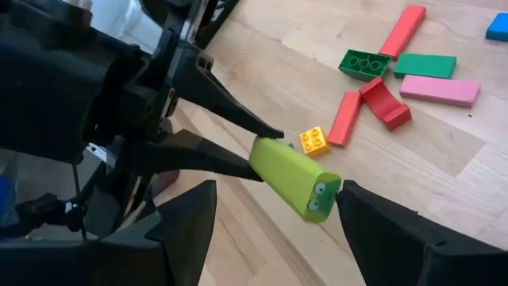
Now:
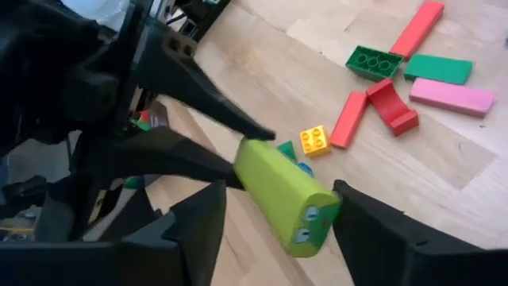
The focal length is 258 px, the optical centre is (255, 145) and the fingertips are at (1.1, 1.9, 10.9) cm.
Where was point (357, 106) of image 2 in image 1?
[352, 105]
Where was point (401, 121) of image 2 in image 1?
[393, 116]
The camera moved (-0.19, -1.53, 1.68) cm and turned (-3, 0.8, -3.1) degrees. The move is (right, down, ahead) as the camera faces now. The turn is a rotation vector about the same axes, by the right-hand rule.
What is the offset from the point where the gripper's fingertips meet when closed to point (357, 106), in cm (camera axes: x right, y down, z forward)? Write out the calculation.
Match in image 1: (352, 105)
Lens distortion: small
With the camera's turn undone = (352, 105) rotated by (3, -0.8, 3.1) degrees = (351, 97)
Disparity in y = 97 − 106 = -9 px, too small to triangulate
Depth by eye ≈ 33.0 cm
Right of the camera = (x − centre x) × depth ÷ focal length = (357 − 255) × 33.0 ÷ 258 = 13.0 cm
Down from the camera = (y − centre y) × depth ÷ focal length = (106 − 145) × 33.0 ÷ 258 = -5.0 cm
Offset = (right, down, depth) − fingertips = (13.0, -5.0, 33.0) − (1.1, 1.9, 10.9) = (11.9, -6.9, 22.1) cm
Between the fingers? no
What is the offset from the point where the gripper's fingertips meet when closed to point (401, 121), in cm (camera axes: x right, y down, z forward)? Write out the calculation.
Match in image 1: (393, 116)
Lens distortion: small, but the shift is too small to rely on once the turn is undone
Depth by eye ≈ 28.2 cm
Right of the camera = (x − centre x) × depth ÷ focal length = (401 − 255) × 28.2 ÷ 258 = 16.0 cm
Down from the camera = (y − centre y) × depth ÷ focal length = (121 − 145) × 28.2 ÷ 258 = -2.6 cm
Offset = (right, down, depth) − fingertips = (16.0, -2.6, 28.2) − (1.1, 1.9, 10.9) = (14.9, -4.5, 17.3) cm
Between the fingers? no
